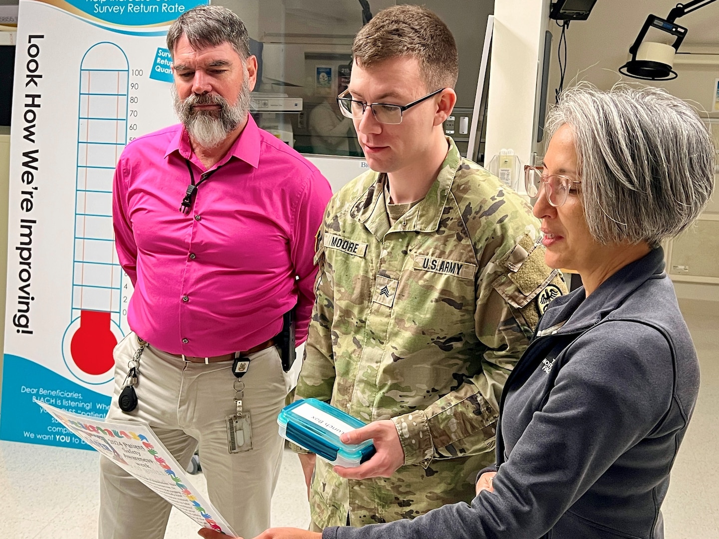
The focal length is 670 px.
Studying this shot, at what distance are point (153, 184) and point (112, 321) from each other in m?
1.51

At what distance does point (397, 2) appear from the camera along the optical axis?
3816mm

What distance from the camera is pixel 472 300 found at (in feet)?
4.31

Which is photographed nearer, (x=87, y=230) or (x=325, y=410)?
(x=325, y=410)

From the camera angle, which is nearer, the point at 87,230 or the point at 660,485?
the point at 660,485

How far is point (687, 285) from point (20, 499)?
6.77 metres

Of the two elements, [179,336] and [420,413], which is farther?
[179,336]

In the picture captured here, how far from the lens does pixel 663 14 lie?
667cm

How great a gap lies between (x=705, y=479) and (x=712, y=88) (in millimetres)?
4728

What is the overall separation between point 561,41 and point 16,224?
18.4 feet

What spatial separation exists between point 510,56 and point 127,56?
1.79m

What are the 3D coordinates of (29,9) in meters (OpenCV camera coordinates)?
(-1.58, -1.25, 3.19)

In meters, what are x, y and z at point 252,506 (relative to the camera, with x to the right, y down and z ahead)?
(-0.32, 0.70, 1.97)

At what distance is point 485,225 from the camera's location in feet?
4.33

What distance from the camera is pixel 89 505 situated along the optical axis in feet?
9.58

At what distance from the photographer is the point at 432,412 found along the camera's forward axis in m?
1.30

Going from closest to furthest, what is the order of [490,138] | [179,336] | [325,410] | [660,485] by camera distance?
[660,485] → [325,410] → [179,336] → [490,138]

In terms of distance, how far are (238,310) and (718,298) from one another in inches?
271

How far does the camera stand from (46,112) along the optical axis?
3.24m

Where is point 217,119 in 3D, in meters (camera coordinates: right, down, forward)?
(-0.40, -0.43, 1.90)

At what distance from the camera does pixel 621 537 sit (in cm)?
93

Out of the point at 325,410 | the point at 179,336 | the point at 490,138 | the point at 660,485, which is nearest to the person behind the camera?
the point at 660,485

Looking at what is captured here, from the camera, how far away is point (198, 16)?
188cm
